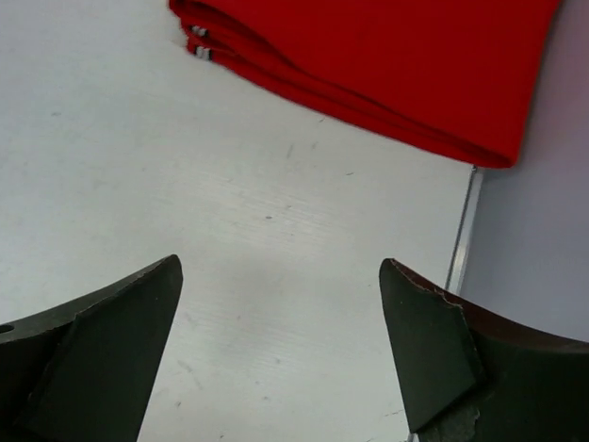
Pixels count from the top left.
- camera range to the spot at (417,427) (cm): 10.4
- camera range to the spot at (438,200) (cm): 37.7
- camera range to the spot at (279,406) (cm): 35.3
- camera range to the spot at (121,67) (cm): 35.0
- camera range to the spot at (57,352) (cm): 7.2
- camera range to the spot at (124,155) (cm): 34.8
